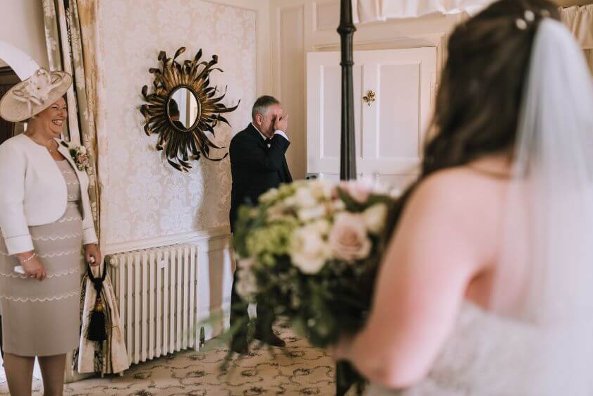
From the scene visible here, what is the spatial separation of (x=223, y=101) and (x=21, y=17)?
1.59 m

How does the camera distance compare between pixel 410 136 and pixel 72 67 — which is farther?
pixel 410 136

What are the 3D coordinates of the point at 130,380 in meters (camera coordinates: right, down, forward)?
(-1.03, 1.13, 3.77)

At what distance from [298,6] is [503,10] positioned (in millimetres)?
3906

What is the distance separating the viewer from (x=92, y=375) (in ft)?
12.5

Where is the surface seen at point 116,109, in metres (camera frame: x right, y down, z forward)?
(-1.15, -0.57, 3.89)

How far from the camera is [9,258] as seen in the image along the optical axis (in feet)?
9.45

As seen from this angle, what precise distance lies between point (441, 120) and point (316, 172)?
11.5ft

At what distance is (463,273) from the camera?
1.03 m

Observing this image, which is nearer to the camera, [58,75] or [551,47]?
[551,47]

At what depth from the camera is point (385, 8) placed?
247 centimetres

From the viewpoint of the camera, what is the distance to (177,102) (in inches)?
166

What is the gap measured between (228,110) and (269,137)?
1.61 feet

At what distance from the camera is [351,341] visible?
1.30 meters

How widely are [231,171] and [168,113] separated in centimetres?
63

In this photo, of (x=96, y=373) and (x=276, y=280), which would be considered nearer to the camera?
(x=276, y=280)

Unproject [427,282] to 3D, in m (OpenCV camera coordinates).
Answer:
(0.22, 0.14, 1.01)

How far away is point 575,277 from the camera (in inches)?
44.6

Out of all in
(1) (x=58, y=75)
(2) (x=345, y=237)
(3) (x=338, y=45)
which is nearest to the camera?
(2) (x=345, y=237)

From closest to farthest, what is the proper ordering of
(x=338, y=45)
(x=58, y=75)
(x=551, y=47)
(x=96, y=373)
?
(x=551, y=47) → (x=58, y=75) → (x=96, y=373) → (x=338, y=45)

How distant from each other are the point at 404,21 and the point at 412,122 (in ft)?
2.39

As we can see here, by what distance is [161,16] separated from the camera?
13.6ft

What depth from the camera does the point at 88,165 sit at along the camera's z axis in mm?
3319
